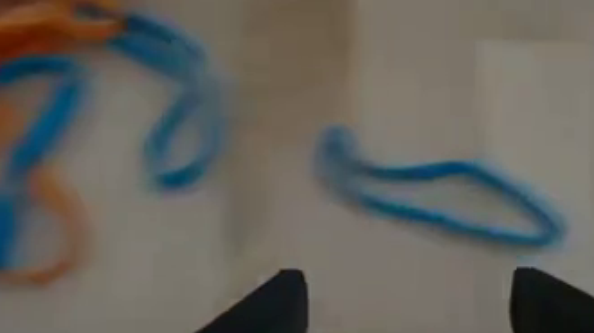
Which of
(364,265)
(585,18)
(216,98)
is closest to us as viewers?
(364,265)

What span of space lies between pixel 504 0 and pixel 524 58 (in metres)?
0.025

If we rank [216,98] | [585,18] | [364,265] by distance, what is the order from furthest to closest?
[585,18] > [216,98] > [364,265]

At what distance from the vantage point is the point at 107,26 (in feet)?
0.632

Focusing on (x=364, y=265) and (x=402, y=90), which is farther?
(x=402, y=90)

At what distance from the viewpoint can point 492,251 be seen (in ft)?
0.572

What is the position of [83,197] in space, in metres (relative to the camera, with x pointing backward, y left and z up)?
(-0.177, 0.061, -0.009)

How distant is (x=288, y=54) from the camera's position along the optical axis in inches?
7.84

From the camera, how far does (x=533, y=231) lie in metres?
0.178

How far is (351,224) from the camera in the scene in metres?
0.176

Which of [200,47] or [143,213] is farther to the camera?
[200,47]

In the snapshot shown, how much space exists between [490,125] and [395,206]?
4.6 cm

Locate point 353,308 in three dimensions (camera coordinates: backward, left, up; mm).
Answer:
(-166, -17, -41)

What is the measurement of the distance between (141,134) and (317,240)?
2.49 inches

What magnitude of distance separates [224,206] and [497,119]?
95 mm

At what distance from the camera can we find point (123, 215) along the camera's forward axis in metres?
0.175

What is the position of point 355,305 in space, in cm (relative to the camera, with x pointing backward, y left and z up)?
(-16.7, -1.7, -4.0)

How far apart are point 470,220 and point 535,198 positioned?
24 mm

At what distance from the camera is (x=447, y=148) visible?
0.617ft

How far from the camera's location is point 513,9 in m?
0.212

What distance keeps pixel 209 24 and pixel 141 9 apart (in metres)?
0.023

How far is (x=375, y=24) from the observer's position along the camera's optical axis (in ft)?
0.677
